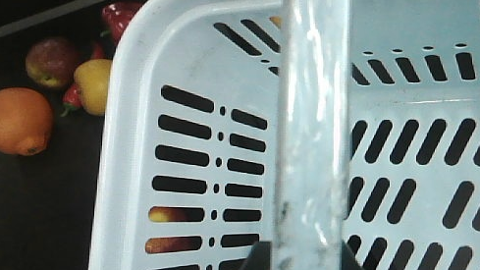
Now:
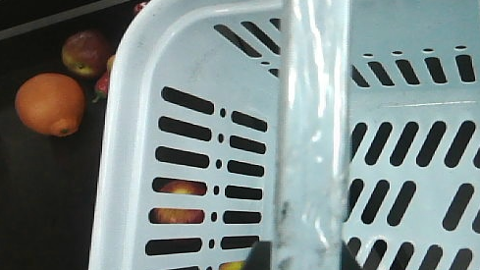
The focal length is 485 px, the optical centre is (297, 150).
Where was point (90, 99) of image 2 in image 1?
[59, 113]
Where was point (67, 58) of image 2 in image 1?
[31, 69]
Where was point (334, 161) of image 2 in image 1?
moved
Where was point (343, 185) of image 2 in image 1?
moved
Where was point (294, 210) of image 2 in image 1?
moved
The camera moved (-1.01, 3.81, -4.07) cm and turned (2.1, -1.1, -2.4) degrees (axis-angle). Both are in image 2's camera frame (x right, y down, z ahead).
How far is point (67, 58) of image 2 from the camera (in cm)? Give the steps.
Match in image 1: (31, 69)
Lens distortion: small
With the camera's turn undone = (31, 69) rotated by (-2.1, 1.1, 2.4) degrees = (48, 77)
Disparity in x = 48 - 67 = -19 px
Pixels from centre = 48 - 297 = -249 px
Depth = (focal length · move right - pixels from centre · move ahead) / disparity = (485 · (-1.01) - (-249) · (-4.07)) / (-19) = (-489.85 - 1013.43) / (-19) = -1503.28 / (-19) = 79.1 cm
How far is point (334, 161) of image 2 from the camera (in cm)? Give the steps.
Match in image 1: it moved, so can't triangulate
Estimated depth ≈ 8.5 cm
